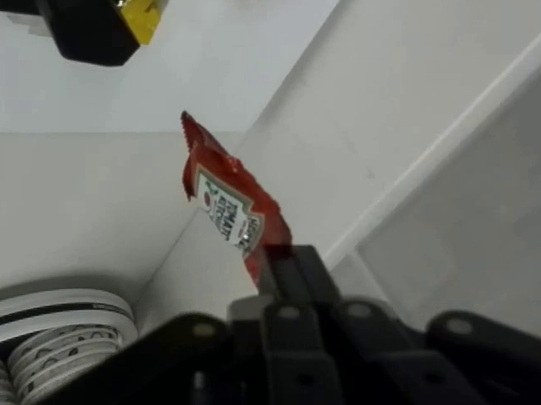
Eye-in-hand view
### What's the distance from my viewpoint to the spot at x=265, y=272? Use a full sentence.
Looking through the camera, the spot at x=265, y=272 is about 0.157 m away.

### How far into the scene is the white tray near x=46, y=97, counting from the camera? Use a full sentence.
The distance from the camera to the white tray near x=46, y=97 is 0.290 m.

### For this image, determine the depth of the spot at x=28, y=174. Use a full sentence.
Relative to the camera, the spot at x=28, y=174 sits at a depth of 0.332 m.

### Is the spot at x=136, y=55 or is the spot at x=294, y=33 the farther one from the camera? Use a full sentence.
Between the spot at x=136, y=55 and the spot at x=294, y=33, the greater distance from the camera belongs to the spot at x=294, y=33.

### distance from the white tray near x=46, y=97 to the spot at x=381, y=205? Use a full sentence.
The straight-line distance between the white tray near x=46, y=97 and the spot at x=381, y=205 is 0.184 m.

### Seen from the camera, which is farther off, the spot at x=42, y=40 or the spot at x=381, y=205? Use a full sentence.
Of the two, the spot at x=42, y=40 and the spot at x=381, y=205, the farther is the spot at x=381, y=205.

